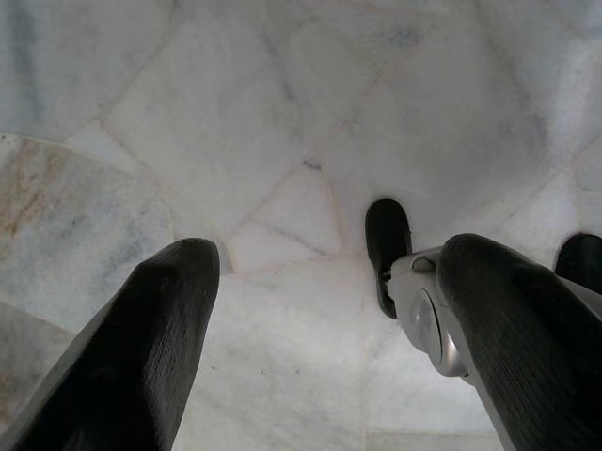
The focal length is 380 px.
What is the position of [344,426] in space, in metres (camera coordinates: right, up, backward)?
(0.075, -0.362, -0.681)

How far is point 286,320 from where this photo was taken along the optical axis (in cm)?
67.8

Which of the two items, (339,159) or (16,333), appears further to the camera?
(16,333)

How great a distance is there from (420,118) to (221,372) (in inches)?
22.51

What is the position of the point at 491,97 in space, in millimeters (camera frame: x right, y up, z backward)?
(310, 211, -621)

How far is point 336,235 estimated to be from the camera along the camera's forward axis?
2.163 feet

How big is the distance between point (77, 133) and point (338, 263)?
1.744ft

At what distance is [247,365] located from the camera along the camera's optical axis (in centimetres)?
69.1

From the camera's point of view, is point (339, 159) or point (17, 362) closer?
point (339, 159)

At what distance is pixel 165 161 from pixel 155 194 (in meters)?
0.064

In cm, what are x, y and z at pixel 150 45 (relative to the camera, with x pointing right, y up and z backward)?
(-27.4, 32.3, -67.6)

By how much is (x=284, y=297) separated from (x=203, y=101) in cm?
37.4

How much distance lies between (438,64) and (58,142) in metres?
0.691

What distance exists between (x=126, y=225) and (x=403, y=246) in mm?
496

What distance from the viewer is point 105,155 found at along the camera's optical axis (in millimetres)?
692

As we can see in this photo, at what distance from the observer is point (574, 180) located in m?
0.613

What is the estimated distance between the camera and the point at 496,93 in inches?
24.39

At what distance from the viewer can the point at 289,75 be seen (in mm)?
651

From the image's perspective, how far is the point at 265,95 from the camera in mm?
658

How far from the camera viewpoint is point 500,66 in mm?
617

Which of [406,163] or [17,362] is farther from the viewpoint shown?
[17,362]
